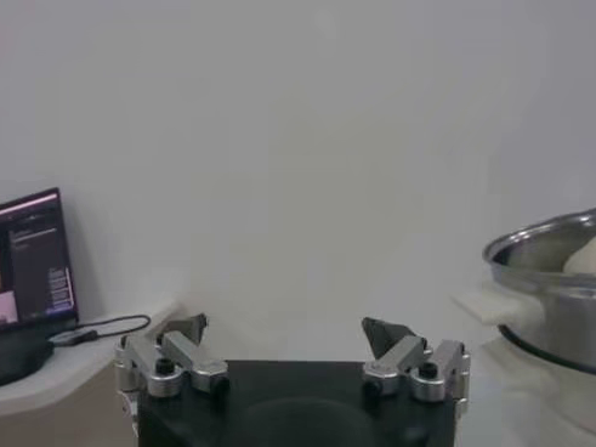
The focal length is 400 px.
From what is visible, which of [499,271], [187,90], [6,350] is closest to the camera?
[499,271]

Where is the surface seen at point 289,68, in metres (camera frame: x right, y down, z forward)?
(-0.016, -0.264, 0.683)

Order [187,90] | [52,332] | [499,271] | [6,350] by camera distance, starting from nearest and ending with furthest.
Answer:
[499,271], [6,350], [52,332], [187,90]

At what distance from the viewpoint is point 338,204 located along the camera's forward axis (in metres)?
0.69

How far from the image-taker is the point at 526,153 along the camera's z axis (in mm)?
648

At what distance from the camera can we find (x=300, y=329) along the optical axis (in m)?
0.71

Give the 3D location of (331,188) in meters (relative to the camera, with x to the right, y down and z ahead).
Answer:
(0.057, -0.059, 0.688)

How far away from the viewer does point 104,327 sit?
2.002 feet

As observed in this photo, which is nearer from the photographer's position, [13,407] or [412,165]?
[13,407]

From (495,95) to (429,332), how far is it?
39.5cm

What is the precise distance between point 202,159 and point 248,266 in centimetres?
20.9

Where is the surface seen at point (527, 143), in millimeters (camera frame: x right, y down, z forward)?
(357, -124, 646)

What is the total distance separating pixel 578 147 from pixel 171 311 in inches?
28.05

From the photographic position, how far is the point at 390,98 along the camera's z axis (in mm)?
668

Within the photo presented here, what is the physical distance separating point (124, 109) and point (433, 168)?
560 mm

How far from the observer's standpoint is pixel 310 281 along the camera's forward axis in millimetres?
702

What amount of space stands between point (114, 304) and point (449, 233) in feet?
2.04

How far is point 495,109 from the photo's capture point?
64.9 cm

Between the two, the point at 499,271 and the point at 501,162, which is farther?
the point at 501,162

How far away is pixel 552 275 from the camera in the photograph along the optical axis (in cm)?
30.7

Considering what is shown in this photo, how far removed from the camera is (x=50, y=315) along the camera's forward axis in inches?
27.47

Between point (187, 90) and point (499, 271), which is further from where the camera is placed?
point (187, 90)

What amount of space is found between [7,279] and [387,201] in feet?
2.35
